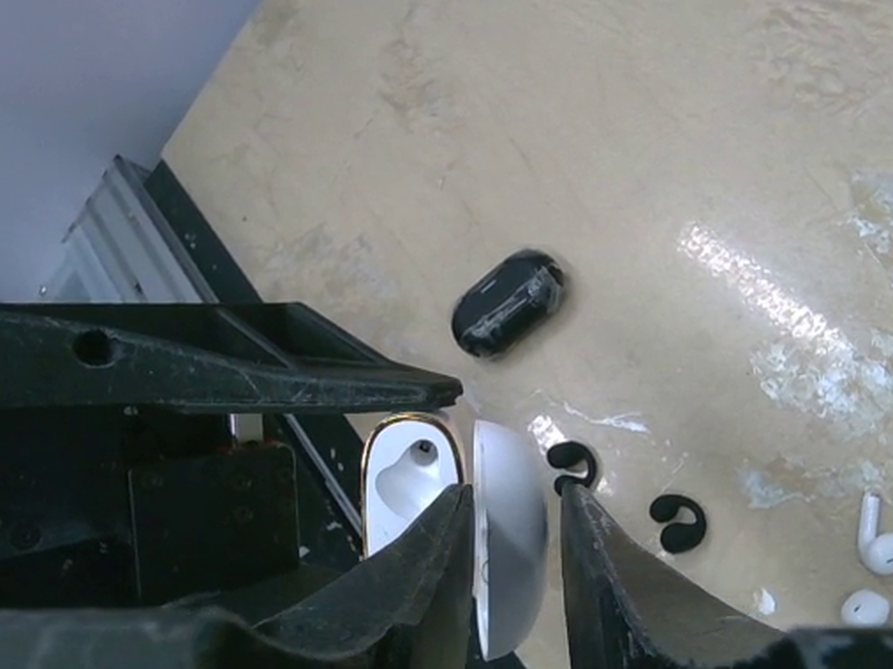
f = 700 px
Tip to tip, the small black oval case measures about 0.065 m.
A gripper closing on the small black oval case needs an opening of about 0.036 m.
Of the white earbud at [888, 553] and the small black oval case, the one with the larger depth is the small black oval case.
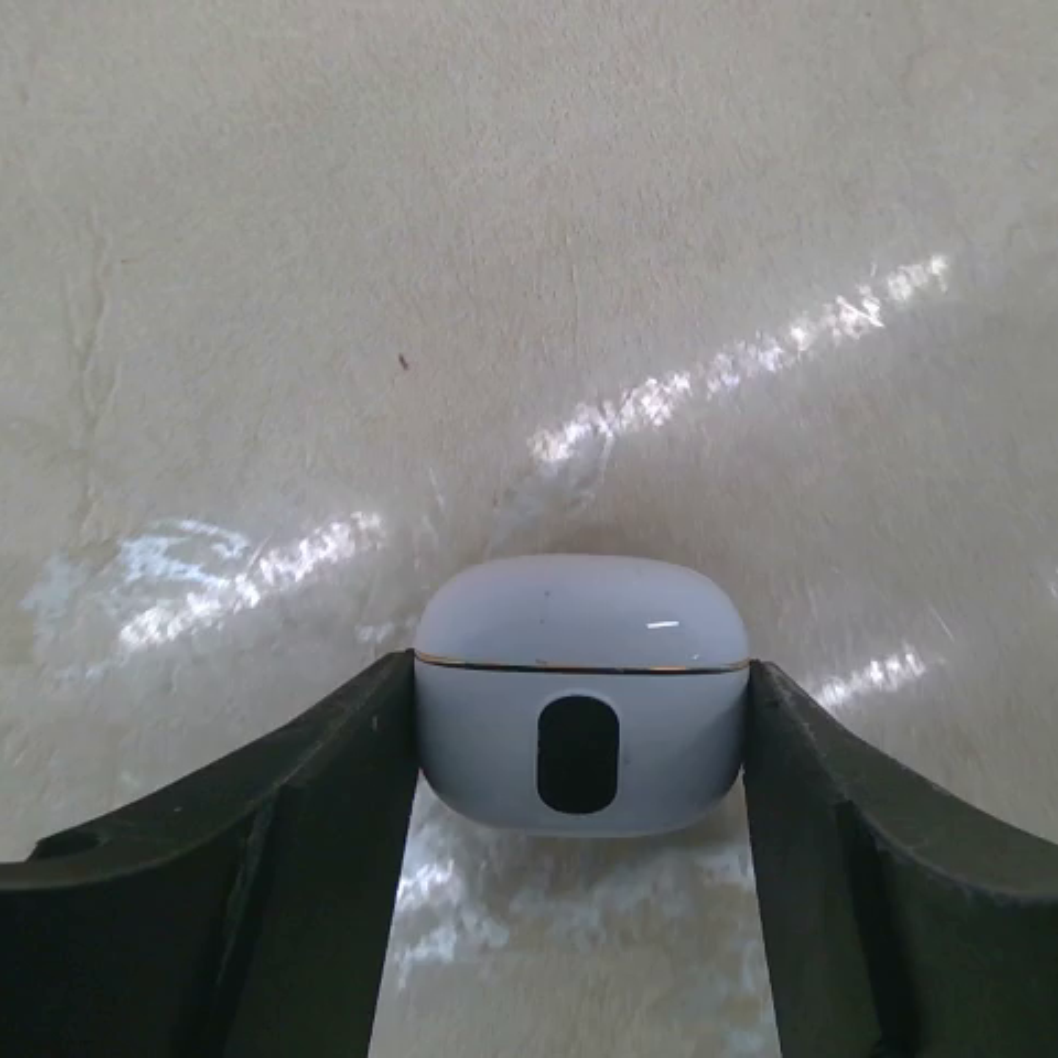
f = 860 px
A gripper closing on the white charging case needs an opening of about 0.050 m.
